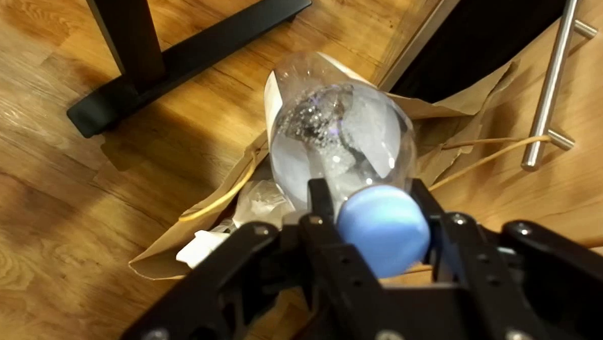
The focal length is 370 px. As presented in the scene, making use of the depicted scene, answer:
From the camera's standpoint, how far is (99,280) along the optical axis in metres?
0.764

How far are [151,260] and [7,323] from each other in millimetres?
538

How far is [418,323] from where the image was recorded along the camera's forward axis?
0.085 meters

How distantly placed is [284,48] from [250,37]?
130 mm

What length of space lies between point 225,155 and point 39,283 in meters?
0.459

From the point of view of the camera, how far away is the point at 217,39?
2.970ft

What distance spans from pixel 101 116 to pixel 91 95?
5.3 cm

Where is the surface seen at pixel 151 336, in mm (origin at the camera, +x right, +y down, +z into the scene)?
(-32, 35, 79)

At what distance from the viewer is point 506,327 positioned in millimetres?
73

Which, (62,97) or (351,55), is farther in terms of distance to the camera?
(351,55)

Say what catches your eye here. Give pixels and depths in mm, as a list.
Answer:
- open paper bag (162, 256): 414 mm
- metal cabinet handle (551, 83): 297 mm

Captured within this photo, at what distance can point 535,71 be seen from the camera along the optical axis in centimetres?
40.0

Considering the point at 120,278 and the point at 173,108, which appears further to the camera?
the point at 173,108

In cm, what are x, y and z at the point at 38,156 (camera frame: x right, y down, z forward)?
(-58.3, -3.0, 82.2)

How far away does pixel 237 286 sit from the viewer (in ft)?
0.337

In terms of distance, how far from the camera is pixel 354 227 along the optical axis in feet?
0.451

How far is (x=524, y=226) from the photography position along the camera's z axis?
0.123 m

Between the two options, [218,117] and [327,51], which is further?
[327,51]
